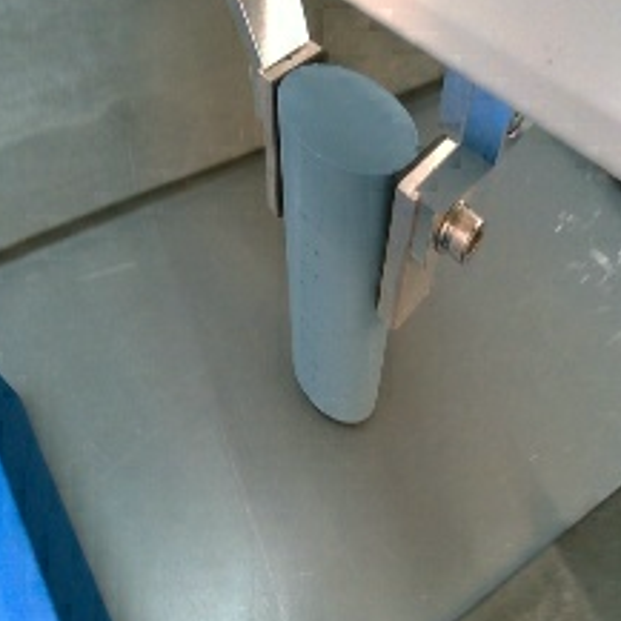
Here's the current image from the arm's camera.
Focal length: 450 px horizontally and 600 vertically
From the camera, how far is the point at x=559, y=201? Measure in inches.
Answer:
Approximately 10.1 in.
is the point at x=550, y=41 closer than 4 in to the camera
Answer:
Yes.
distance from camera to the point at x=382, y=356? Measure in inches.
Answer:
Approximately 6.6 in.
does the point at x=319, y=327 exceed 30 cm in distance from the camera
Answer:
No.
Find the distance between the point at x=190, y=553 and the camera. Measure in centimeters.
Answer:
Approximately 17.1 cm.
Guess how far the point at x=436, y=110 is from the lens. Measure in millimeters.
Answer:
Approximately 293 mm.
